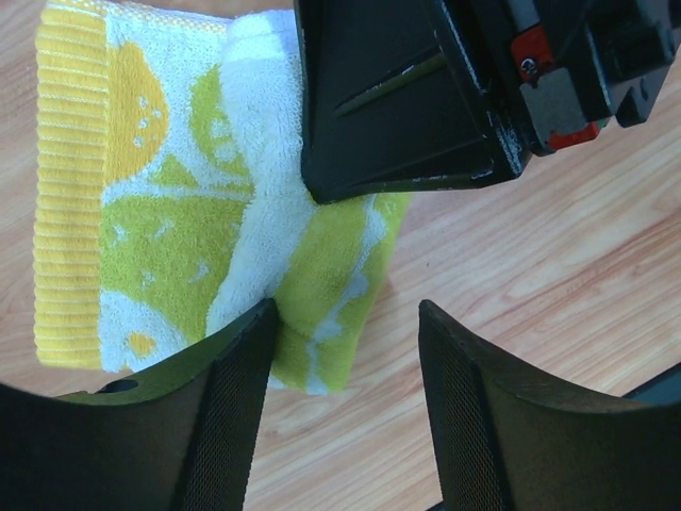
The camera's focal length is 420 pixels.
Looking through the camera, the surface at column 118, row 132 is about 14 centimetres away.
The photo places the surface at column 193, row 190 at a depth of 14 centimetres.
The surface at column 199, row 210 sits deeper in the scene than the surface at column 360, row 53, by 5 centimetres.
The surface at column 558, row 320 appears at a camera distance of 18 centimetres.
